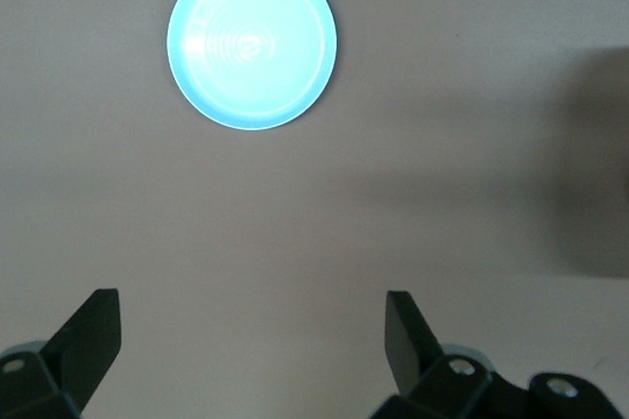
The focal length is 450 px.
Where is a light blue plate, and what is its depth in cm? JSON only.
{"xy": [252, 33], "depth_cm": 49.9}
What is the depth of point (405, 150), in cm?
51.0
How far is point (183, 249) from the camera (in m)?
0.557
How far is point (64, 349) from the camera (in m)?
0.115
